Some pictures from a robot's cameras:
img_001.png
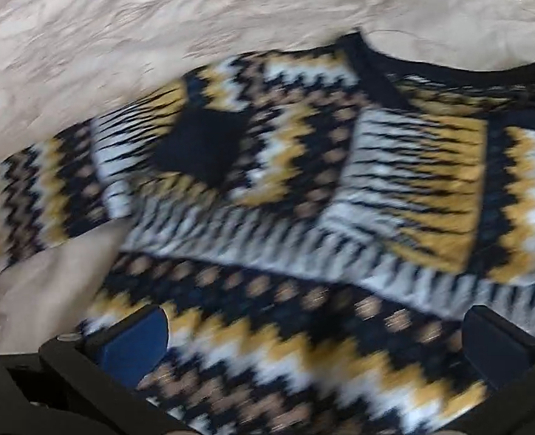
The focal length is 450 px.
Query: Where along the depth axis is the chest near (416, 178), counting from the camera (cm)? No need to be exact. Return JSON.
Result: {"estimate_cm": 26}
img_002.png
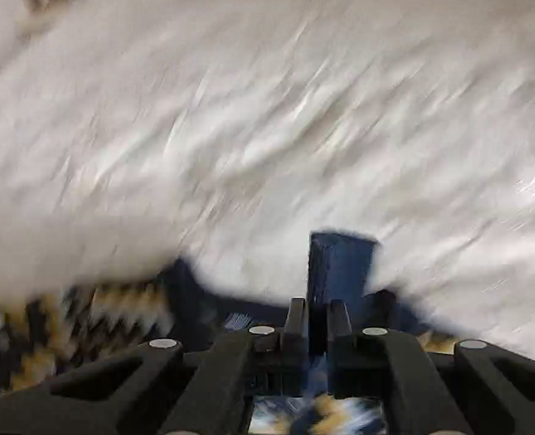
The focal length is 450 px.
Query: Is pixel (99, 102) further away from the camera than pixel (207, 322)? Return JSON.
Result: {"estimate": true}
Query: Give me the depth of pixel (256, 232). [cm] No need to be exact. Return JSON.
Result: {"estimate_cm": 38}
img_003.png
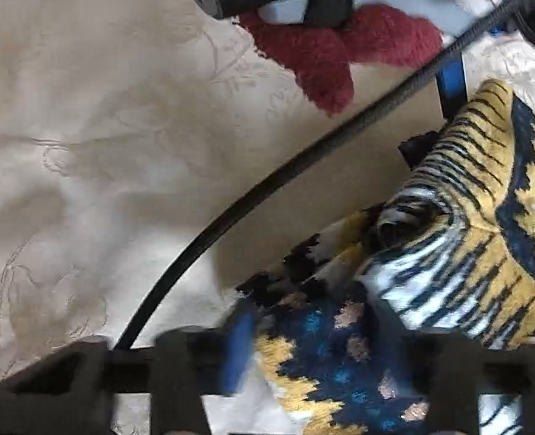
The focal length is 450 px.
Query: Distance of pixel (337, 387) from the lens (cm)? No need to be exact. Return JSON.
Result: {"estimate_cm": 16}
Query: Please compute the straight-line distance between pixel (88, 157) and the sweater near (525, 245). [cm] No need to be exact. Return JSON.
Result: {"estimate_cm": 23}
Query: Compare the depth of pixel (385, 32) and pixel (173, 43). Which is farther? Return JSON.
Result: {"estimate": "pixel (173, 43)"}
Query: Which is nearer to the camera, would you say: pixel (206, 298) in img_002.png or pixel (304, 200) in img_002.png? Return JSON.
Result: {"estimate": "pixel (206, 298) in img_002.png"}
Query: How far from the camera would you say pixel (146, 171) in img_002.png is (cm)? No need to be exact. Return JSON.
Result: {"estimate_cm": 48}
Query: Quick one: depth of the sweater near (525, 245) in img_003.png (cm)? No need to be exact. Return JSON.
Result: {"estimate_cm": 19}
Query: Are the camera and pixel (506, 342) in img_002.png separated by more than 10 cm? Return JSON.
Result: {"estimate": true}
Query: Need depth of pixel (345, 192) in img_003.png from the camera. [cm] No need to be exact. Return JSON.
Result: {"estimate_cm": 25}
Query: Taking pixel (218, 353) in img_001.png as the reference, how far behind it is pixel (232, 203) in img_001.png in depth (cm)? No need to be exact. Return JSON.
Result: {"estimate_cm": 5}
